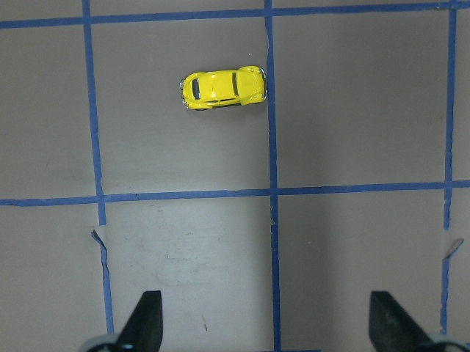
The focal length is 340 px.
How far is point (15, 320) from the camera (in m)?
0.490
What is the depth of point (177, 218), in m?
0.475
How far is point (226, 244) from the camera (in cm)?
47.9
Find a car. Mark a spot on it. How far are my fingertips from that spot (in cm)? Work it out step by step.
Where the fingertips would meet: pixel (263, 299), depth ≈ 16.0 cm
Car: pixel (213, 89), depth ≈ 42.3 cm
Forward = object depth − fingertip depth = 42.3 − 16.0 = 26.3 cm
Right of the fingertips ≈ -4.2 cm
Down from the fingertips ≈ -16.6 cm
Distance = √(forward² + right² + down²) = √(26.3² + (-4.2)² + (-16.6)²) = 31.4 cm
